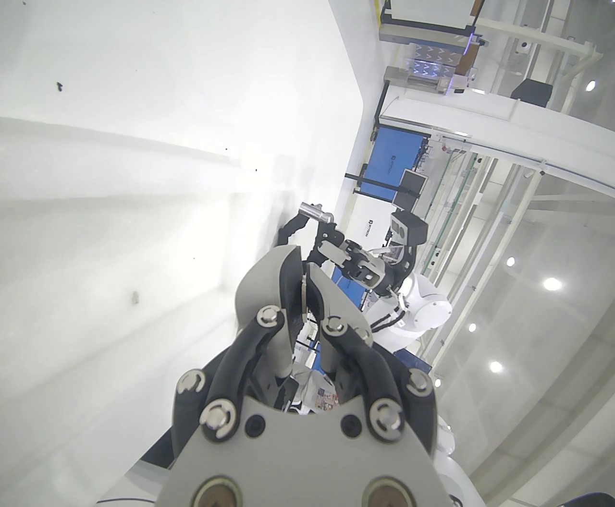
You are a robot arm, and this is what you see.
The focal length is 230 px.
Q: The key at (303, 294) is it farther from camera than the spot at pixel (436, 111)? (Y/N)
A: N
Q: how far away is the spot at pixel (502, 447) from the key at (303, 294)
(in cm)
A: 598.9 cm
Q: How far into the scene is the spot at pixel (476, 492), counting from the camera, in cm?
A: 40.7 cm
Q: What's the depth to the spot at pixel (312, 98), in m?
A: 0.352 m
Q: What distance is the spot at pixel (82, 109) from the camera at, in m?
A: 0.112 m
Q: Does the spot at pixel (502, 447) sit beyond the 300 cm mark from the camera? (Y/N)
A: Y
